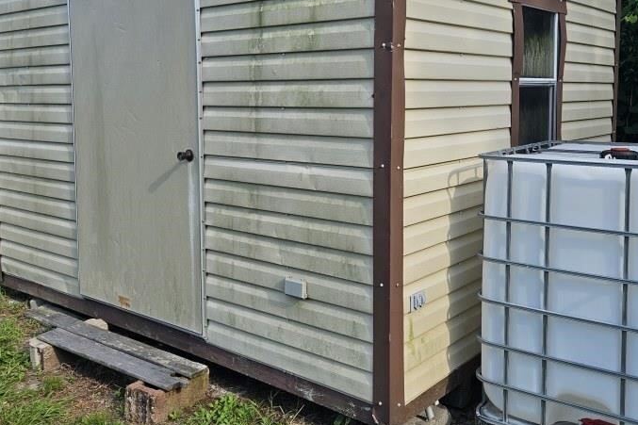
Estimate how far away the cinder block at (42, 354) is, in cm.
406.2
